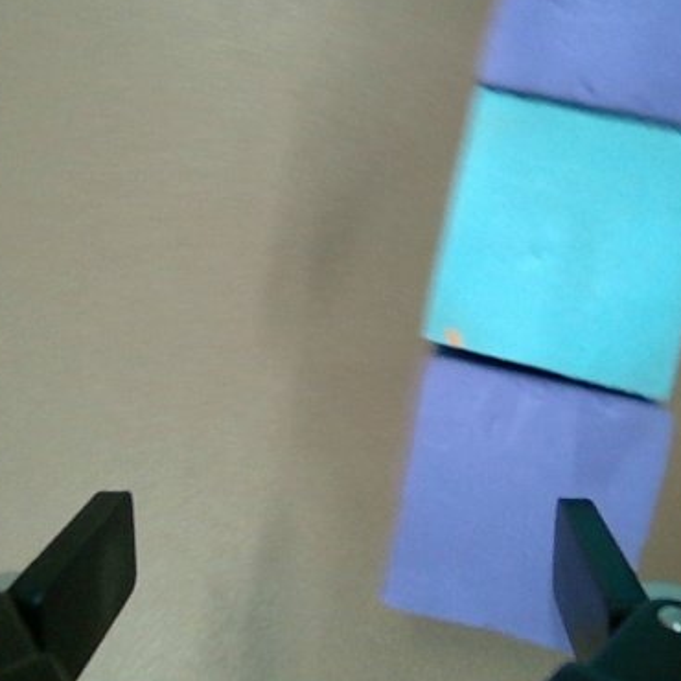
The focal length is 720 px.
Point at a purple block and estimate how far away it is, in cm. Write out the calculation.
Location: (530, 512)
Edges: (492, 630), (555, 380)
Apparent size = sqrt((555 - 492)^2 + (630 - 380)^2) = 258 px
Real size ≈ 6.0 cm
Depth = focal length * real size / apparent size = 720 * 6.0 / 258 = 16.7 cm
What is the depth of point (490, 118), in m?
0.168
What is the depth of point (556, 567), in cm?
14.7
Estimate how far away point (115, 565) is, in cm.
14.1
